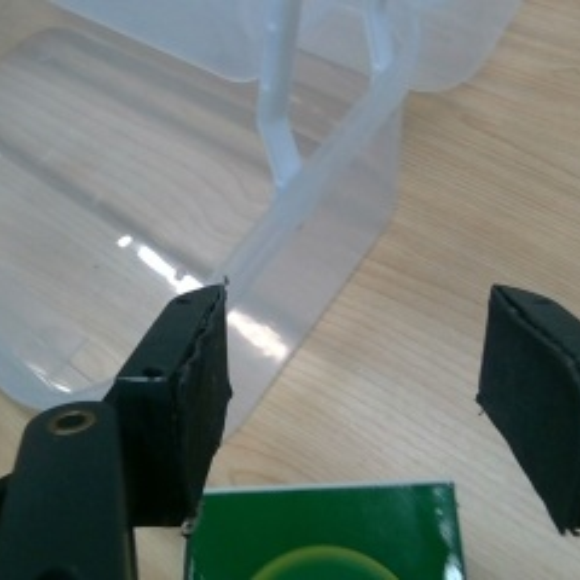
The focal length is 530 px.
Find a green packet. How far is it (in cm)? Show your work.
Location: (334, 532)
Edge pixels: (194, 531), (457, 531)
Span in the image = 457 - 194 = 263 px
Actual span ≈ 6.9 cm
Depth = focal length × actual span / span in the image = 530 × 6.9 / 263 = 13.9 cm
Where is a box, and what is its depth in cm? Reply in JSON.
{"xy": [78, 158], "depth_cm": 31.7}
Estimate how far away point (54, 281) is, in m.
0.279
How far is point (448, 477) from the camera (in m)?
0.211
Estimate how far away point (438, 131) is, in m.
0.291
